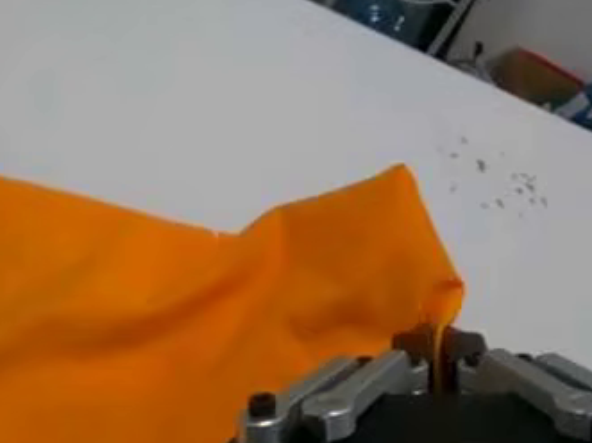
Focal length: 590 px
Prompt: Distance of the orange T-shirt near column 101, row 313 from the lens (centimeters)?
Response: ~27.5 cm.

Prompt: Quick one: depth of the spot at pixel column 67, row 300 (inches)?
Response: ~10.9 in.

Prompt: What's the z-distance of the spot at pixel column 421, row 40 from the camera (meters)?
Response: ~1.746 m.

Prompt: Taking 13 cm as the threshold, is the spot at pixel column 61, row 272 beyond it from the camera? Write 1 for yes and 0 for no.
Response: 1

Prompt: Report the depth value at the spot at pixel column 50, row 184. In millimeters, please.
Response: ~315 mm.

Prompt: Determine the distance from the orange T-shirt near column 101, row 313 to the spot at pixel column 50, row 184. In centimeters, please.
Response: ~7.9 cm.

